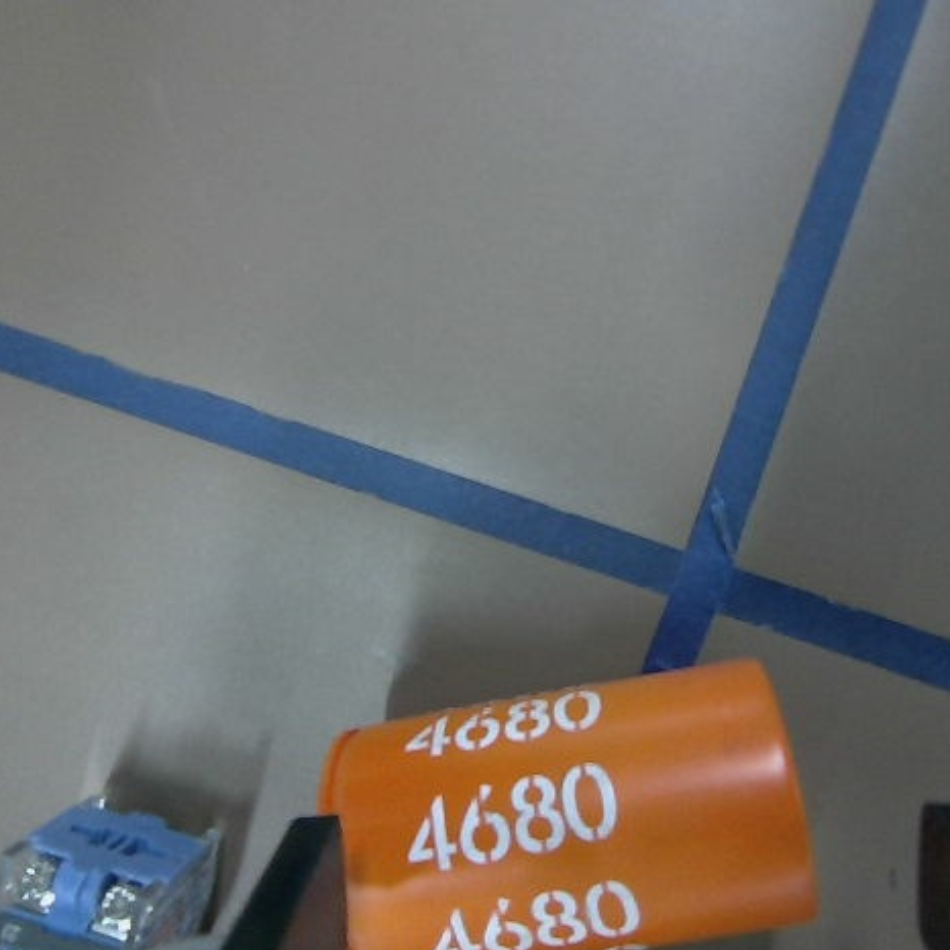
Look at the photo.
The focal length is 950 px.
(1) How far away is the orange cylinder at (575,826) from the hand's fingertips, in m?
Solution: Around 0.012 meters, I'd say.
